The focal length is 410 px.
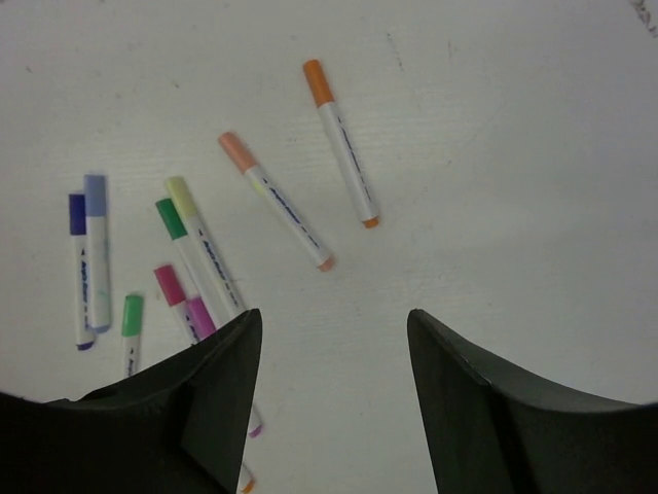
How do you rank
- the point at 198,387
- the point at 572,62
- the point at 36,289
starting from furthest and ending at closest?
the point at 36,289 > the point at 572,62 > the point at 198,387

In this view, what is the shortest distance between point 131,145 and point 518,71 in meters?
0.28

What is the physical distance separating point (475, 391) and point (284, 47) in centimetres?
27.2

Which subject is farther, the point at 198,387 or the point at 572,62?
the point at 572,62

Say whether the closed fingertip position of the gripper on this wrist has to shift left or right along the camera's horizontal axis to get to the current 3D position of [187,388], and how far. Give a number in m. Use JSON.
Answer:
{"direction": "left", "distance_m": 0.027}

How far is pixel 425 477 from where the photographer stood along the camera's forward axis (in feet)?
1.11

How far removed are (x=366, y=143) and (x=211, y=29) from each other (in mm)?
134

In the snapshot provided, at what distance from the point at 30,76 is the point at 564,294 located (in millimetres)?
427

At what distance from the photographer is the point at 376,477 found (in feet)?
1.12

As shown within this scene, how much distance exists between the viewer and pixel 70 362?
0.33 m

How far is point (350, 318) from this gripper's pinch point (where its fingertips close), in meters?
0.17

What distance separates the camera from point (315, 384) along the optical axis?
0.33m

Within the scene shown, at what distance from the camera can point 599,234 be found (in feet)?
0.98

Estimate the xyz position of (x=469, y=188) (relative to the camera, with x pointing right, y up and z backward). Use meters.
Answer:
(0.097, 0.047, -0.296)

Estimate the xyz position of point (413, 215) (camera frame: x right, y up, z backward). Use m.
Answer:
(0.057, 0.028, -0.300)

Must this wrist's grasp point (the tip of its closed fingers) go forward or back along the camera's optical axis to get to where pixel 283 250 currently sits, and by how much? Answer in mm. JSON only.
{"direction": "forward", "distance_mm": 157}

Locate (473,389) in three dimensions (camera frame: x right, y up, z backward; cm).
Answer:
(2.7, -2.7, -7.9)

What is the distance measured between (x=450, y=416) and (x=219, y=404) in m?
0.06

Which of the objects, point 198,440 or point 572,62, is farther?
point 572,62

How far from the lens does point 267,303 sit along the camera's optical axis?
0.31m

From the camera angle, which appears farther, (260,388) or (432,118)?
(260,388)

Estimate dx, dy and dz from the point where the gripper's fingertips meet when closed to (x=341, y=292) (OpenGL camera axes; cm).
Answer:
(0.5, -1.2, -16.2)

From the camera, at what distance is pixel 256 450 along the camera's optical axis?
1.107 feet

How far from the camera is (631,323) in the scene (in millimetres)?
312

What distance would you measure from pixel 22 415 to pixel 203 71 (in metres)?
0.29

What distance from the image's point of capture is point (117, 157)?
296 mm

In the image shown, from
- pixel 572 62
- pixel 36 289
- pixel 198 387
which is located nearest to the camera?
pixel 198 387
